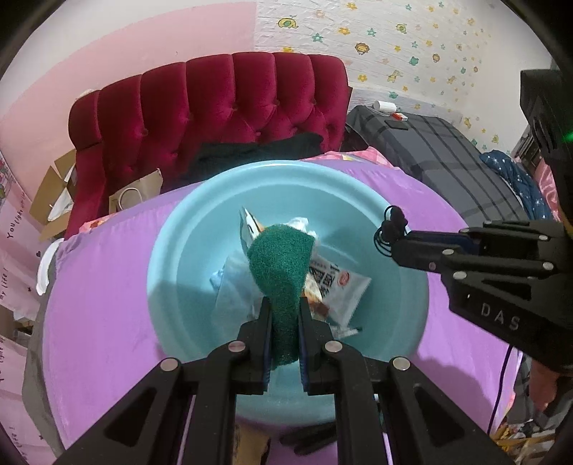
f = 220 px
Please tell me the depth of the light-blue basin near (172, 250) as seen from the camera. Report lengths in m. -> 0.196
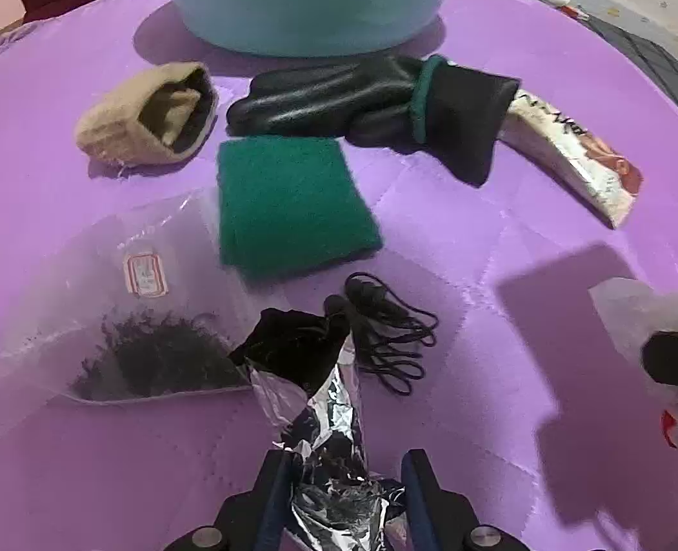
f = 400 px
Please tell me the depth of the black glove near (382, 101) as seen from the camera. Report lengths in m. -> 0.192
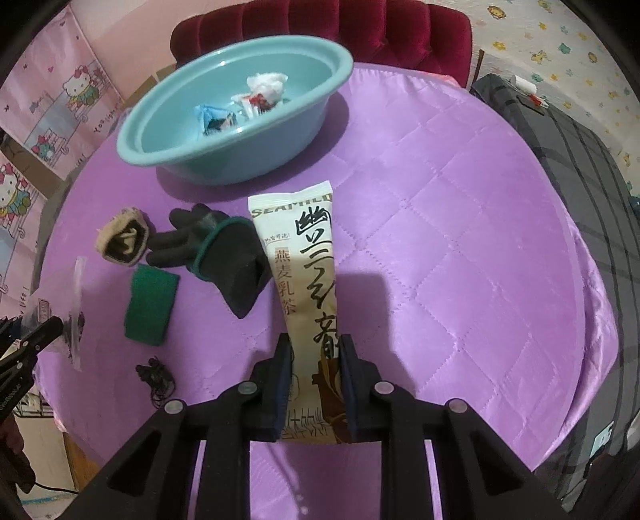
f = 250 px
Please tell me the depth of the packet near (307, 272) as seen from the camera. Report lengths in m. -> 0.123
